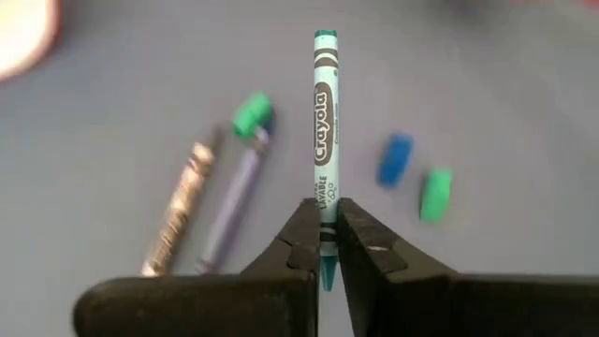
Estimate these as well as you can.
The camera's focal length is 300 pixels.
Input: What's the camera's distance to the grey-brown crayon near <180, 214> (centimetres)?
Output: Somewhere near 14.1 centimetres.
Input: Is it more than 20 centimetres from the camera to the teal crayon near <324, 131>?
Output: Nope.
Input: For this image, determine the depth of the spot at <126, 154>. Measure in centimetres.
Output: About 15.1 centimetres from the camera.
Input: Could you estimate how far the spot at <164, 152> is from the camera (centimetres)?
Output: Looks like 15.0 centimetres.
